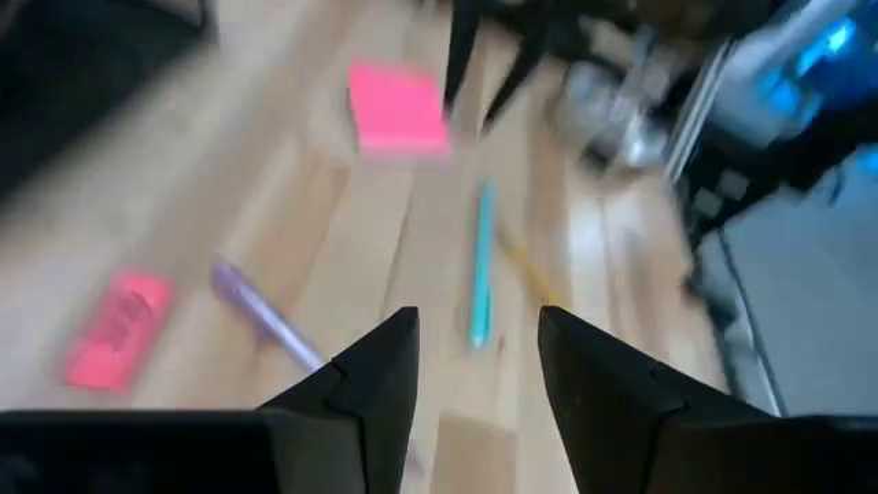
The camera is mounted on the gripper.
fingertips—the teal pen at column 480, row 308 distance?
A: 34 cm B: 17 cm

B: 17 cm

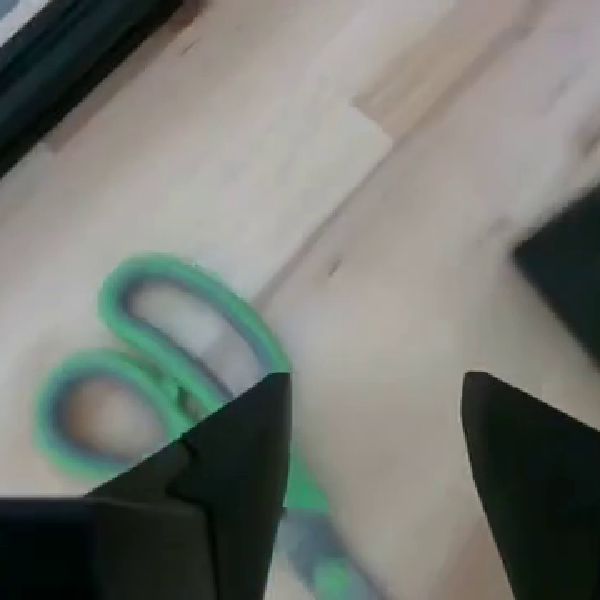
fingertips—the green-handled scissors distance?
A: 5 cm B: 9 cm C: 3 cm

B: 9 cm

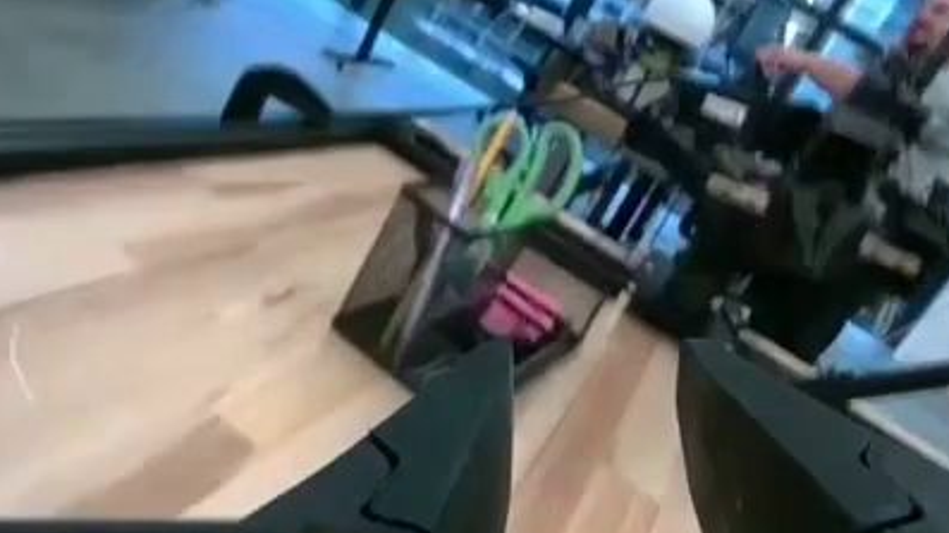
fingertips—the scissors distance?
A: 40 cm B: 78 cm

A: 40 cm

